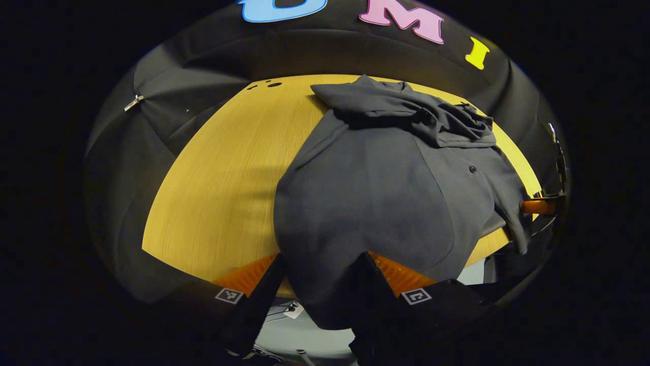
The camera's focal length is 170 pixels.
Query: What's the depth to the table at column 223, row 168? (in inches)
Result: 8.6
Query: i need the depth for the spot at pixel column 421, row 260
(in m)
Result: 0.126
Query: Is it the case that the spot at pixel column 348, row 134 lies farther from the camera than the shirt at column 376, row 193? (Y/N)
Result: Y
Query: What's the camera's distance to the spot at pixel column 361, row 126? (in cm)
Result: 25.5
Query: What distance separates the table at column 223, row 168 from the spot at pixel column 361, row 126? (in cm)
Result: 23.9
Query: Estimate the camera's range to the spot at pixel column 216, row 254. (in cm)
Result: 13.8
